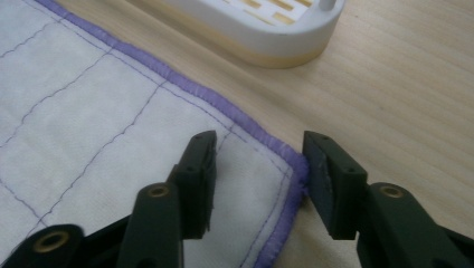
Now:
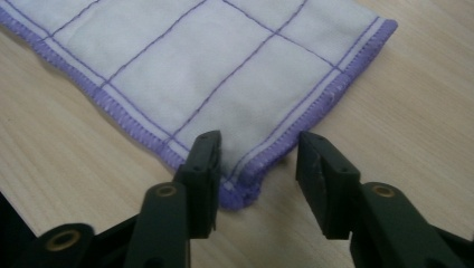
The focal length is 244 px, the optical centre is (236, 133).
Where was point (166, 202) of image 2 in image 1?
on the gripper
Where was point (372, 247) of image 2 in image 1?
on the gripper
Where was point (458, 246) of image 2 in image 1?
on the gripper
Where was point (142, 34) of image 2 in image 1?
out of view
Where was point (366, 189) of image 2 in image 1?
on the gripper
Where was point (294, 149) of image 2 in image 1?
moved
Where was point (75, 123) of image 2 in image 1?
out of view
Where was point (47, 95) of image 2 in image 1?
out of view
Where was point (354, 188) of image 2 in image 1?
on the gripper
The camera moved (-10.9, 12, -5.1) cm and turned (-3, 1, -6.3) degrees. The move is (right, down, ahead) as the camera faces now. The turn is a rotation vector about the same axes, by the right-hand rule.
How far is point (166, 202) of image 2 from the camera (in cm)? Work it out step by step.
Match in image 1: it moves with the camera, so can't triangulate
Depth ≈ 6.1 cm
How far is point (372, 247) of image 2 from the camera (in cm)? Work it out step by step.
Match in image 1: it moves with the camera, so can't triangulate
Depth ≈ 5.9 cm
